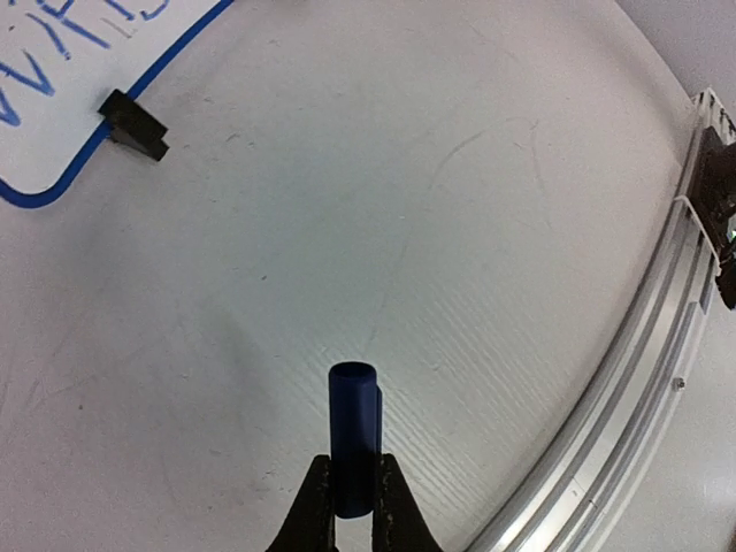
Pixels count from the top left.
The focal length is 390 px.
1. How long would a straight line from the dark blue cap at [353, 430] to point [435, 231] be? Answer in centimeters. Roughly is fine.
14 cm.
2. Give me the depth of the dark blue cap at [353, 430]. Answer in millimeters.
85 mm.
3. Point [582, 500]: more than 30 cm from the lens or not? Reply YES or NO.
NO.
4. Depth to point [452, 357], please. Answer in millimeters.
194 mm.
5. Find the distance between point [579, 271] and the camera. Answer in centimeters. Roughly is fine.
23 cm.
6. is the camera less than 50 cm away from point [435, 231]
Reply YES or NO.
YES.
